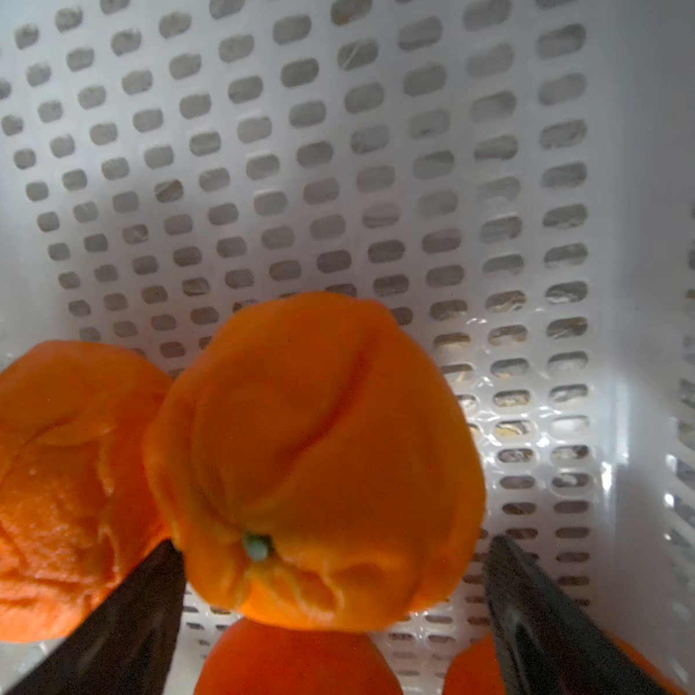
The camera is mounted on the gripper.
[request] how far should the hand go to the side and up or down to be in front of the pinched orange near (30, 522)
(Unit: cm) Digits only. Use signs: + is right and down.
[reply] [-7.0, -1.5]
[request] How far above or below the gripper's pointing line does the white perforated basket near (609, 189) sit in the in-hand camera, in cm? Digits only. Count down as positive.
[reply] -7.6
[request] is the white perforated basket more right than the gripper fingers
[reply] yes
